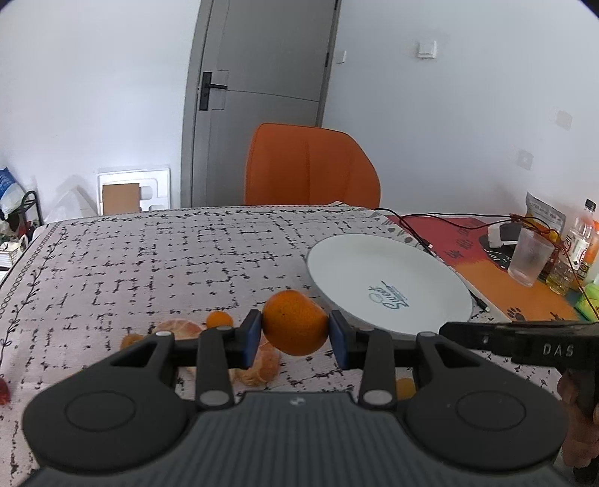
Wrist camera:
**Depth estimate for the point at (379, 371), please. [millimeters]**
71 mm

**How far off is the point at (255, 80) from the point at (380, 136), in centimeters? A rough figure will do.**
83 cm

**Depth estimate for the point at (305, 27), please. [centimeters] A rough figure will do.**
136 cm

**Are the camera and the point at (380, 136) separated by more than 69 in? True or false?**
False

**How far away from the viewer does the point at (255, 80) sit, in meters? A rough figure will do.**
1.45 m

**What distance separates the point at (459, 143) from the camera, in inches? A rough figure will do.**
34 in

